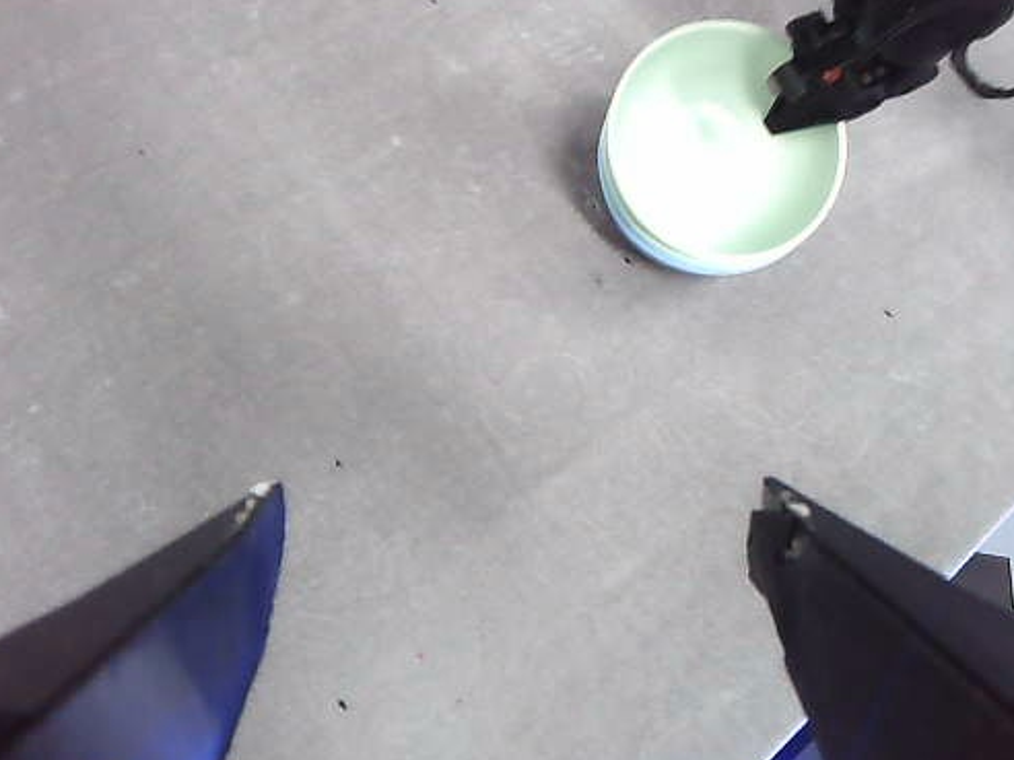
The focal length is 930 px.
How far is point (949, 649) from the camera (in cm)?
8.5
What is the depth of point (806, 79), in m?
0.536
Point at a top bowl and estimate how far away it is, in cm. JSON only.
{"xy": [718, 194], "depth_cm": 58.6}
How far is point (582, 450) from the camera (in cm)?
53.2
